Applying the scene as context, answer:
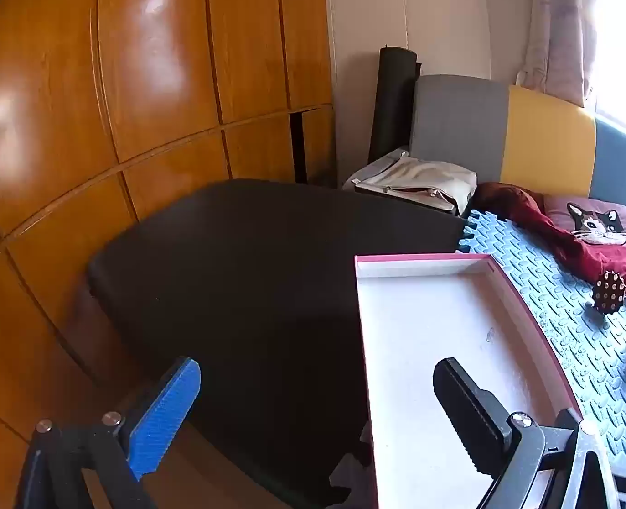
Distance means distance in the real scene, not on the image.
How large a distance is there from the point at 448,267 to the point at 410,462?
239mm

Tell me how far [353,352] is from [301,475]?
0.13 meters

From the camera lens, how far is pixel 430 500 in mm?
126

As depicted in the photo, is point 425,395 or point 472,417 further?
point 425,395

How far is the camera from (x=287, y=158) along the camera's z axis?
1.18m

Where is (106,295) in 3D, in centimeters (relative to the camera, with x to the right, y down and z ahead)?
(-37.1, 6.5, 39.9)

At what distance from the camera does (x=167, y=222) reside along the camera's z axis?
612mm

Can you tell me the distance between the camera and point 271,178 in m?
1.13

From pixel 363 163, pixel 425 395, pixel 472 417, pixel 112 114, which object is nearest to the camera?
pixel 472 417

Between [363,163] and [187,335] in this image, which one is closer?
[187,335]

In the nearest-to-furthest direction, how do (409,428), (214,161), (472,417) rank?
(472,417) < (409,428) < (214,161)

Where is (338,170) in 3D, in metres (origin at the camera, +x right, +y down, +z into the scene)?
(0.142, -0.486, 1.557)

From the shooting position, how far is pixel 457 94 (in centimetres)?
83.7

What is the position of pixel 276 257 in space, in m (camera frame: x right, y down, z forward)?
(-0.055, 0.004, 0.429)

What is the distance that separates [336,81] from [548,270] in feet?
4.52

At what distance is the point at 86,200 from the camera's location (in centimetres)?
52.9

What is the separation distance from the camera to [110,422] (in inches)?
2.17

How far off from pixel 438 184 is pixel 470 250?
11.93 inches

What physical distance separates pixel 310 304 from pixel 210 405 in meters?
0.16

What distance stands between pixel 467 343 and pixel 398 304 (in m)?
0.09

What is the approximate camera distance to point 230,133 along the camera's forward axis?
0.89m

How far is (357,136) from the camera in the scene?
140.2 cm

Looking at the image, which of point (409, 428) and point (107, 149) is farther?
point (107, 149)
